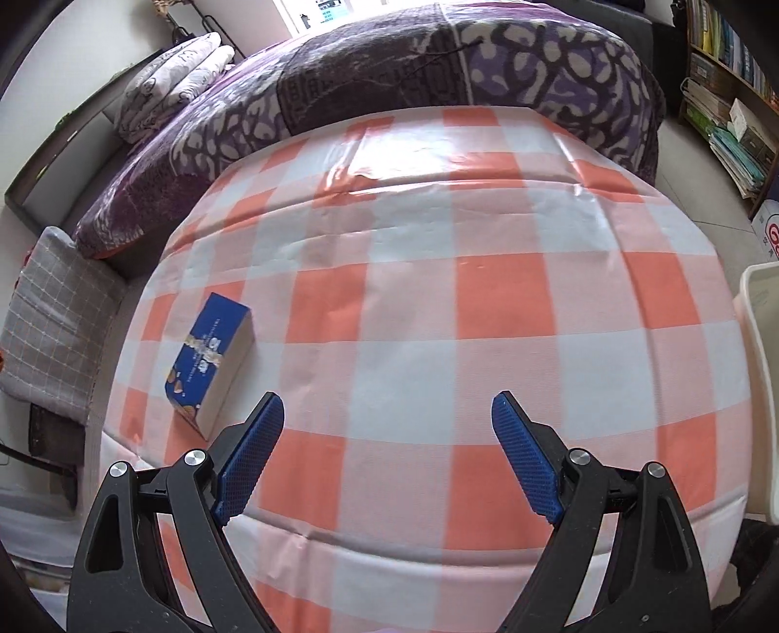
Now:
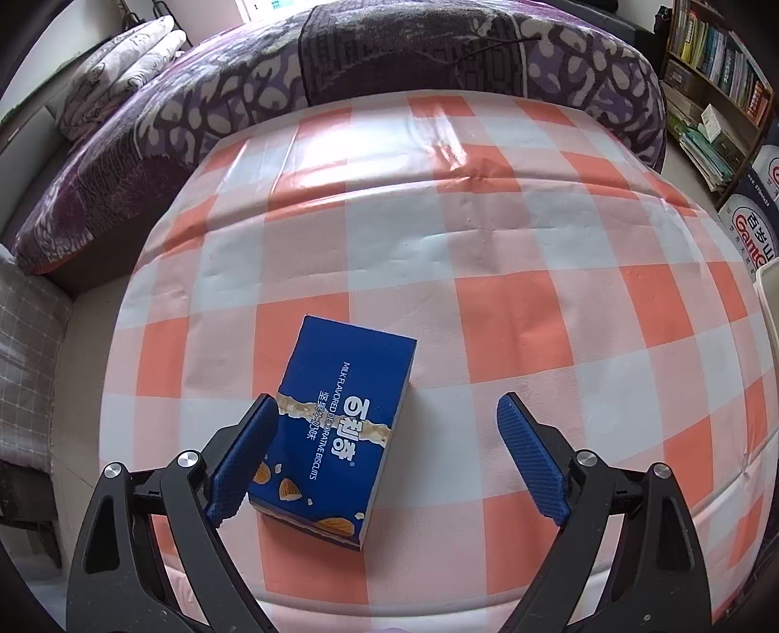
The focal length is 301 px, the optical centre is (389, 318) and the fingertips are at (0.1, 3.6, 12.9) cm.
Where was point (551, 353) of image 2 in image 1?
[343, 329]
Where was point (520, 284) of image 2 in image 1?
[340, 275]
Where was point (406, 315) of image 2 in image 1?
[265, 295]
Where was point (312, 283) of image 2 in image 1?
[231, 274]
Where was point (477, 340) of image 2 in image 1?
[297, 313]
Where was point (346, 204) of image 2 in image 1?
[260, 221]
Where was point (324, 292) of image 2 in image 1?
[235, 280]
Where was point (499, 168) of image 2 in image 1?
[366, 182]
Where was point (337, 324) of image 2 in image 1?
[224, 298]
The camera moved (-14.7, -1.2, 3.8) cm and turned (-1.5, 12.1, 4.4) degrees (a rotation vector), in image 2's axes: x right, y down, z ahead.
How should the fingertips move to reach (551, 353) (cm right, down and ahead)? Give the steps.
Match in image 1: (343, 329)
Lens distortion: large, but it has little effect on this depth
With the camera's turn undone = (343, 329) rotated by (1.5, -12.1, -4.4) degrees = (276, 328)
Shift in x = 276 - 551 = -275 px
Pixels from centre = 276 - 389 = -113 px
Depth = (focal length * move right - pixels from centre * move ahead) / shift = (301 * (-14.7) - (-113) * 3.8) / (-275) = (-4424.7 - (-429.4)) / (-275) = -3995.3 / (-275) = 14.5 cm
Right of the camera ≈ 8.8 cm
Down from the camera ≈ 1.9 cm
From the fingertips = (right, down, depth) - fingertips = (8.8, 1.9, 14.5) - (0.1, 3.6, 12.9) = (8.7, -1.7, 1.6) cm
Would the fingertips close on that exact spot? no
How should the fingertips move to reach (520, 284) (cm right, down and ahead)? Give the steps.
Match in image 1: (340, 275)
Lens distortion: small
With the camera's turn undone = (340, 275) rotated by (1.5, -12.1, -4.4) degrees = (267, 271)
Shift in x = 267 - 520 = -253 px
Pixels from centre = 267 - 389 = -122 px
Depth = (focal length * move right - pixels from centre * move ahead) / shift = (301 * (-14.7) - (-122) * 3.8) / (-253) = (-4424.7 - (-463.6)) / (-253) = -3961.1 / (-253) = 15.7 cm
Right of the camera ≈ 7.3 cm
Down from the camera ≈ -1.9 cm
From the fingertips = (right, down, depth) - fingertips = (7.3, -1.9, 15.7) - (0.1, 3.6, 12.9) = (7.2, -5.5, 2.8) cm
Would the fingertips close on that exact spot? no
